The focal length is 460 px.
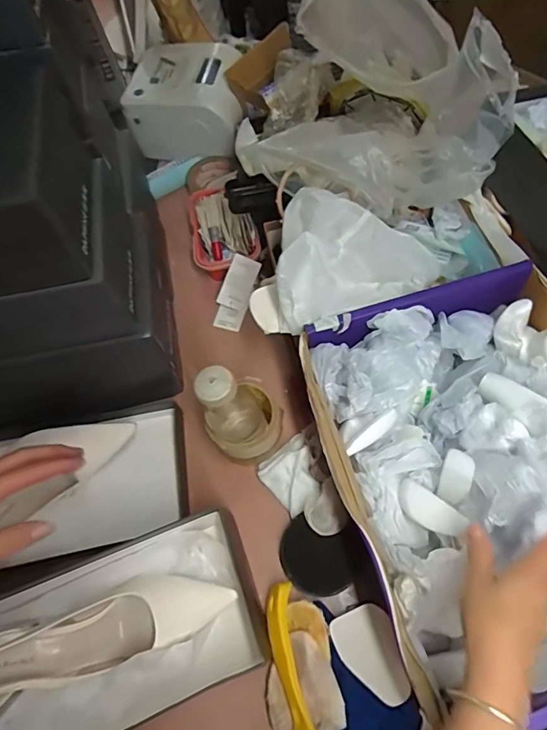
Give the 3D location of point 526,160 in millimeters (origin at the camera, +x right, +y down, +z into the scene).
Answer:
(450, -361, 744)

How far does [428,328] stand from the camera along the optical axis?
1.780 ft

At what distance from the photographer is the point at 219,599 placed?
1.669 feet

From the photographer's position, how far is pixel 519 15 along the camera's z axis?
5.143 ft

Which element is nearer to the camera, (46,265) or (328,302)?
(46,265)

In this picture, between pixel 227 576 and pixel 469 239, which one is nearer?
pixel 227 576

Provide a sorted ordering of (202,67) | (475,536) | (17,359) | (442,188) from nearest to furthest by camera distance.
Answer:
(475,536)
(17,359)
(442,188)
(202,67)

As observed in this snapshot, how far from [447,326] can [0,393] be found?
133.6 cm

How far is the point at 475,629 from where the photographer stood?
0.338 m

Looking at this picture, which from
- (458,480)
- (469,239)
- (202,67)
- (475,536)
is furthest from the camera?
(202,67)

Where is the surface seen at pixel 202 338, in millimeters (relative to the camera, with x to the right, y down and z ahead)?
(-100, -41, 714)

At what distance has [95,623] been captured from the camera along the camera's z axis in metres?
0.514

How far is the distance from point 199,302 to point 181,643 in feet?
1.494

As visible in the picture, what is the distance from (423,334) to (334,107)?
1.435ft

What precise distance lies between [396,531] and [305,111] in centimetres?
63.9

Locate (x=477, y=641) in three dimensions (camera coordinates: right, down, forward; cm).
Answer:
(15.4, 20.5, 33.2)

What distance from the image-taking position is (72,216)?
1.325 ft

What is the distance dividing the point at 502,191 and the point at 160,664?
2.897 ft

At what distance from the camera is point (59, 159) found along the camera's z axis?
49.2 centimetres

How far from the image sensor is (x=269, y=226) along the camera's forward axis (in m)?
0.654

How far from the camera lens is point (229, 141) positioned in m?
0.785

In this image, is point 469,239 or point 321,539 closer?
point 321,539

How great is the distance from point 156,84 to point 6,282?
556 millimetres
